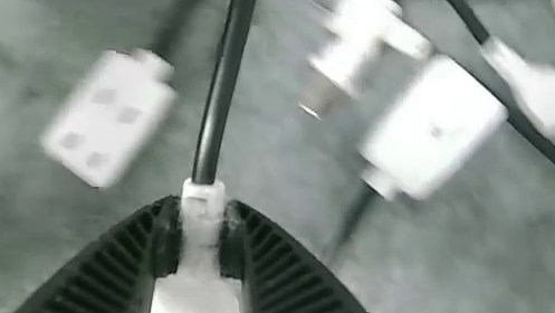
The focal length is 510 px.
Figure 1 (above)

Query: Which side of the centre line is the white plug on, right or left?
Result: Left
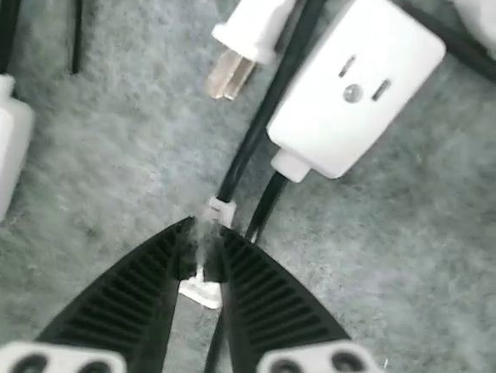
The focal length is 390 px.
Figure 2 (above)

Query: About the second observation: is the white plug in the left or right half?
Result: Right
